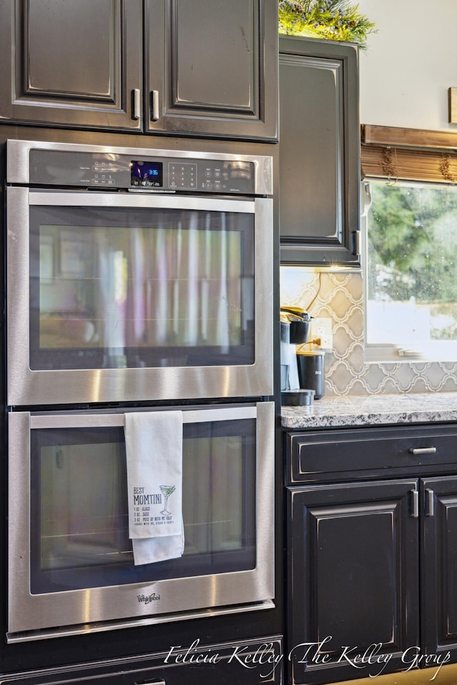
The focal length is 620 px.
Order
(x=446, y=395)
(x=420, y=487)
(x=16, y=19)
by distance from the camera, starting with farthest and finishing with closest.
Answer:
(x=446, y=395)
(x=420, y=487)
(x=16, y=19)

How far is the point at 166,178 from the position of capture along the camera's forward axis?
1828mm

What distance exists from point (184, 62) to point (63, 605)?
161 centimetres

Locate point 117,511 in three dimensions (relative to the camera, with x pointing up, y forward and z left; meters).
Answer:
(-0.49, 1.79, 0.32)

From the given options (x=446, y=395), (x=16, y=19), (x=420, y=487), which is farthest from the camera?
(x=446, y=395)

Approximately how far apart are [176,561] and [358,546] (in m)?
0.58

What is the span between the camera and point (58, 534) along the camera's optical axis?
1746 mm

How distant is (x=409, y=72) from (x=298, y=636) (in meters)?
2.35

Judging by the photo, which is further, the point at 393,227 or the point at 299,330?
the point at 393,227

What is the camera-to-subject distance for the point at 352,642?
197 cm

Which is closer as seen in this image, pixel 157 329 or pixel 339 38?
pixel 157 329

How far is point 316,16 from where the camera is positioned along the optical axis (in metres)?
2.31

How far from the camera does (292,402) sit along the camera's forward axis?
2.23m

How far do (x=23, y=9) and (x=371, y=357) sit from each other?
1903 mm

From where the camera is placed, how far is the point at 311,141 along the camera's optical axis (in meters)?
2.26

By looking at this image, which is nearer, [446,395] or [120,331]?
[120,331]

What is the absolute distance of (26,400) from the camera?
5.64ft

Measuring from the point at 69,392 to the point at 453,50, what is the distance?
2344 millimetres

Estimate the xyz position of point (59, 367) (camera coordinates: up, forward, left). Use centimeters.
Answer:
(-7, 174, 47)

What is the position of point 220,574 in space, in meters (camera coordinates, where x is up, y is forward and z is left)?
(-0.70, 1.86, 0.02)

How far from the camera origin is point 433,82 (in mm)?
2797

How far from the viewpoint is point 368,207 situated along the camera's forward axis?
2.74m

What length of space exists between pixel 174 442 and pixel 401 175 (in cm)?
169
